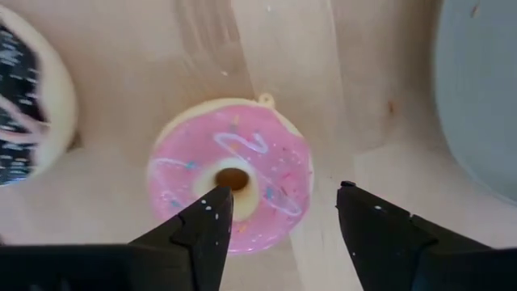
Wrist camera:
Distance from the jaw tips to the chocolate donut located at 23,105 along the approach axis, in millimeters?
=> 11 mm.
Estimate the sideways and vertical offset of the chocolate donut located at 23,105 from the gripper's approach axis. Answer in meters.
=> Left: 0.109 m; up: 0.034 m.
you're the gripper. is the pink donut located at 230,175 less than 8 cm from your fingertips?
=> Yes.
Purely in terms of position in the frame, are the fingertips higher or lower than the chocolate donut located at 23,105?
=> Lower.
